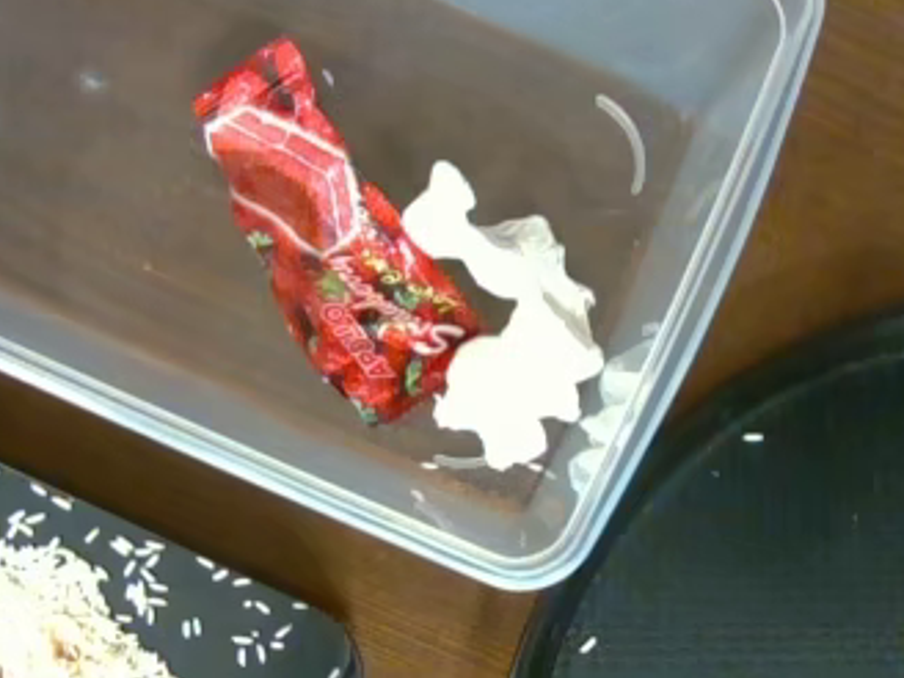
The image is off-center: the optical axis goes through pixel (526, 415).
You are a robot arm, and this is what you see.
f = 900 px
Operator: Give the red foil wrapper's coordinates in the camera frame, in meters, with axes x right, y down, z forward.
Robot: (-0.051, -0.036, 0.312)
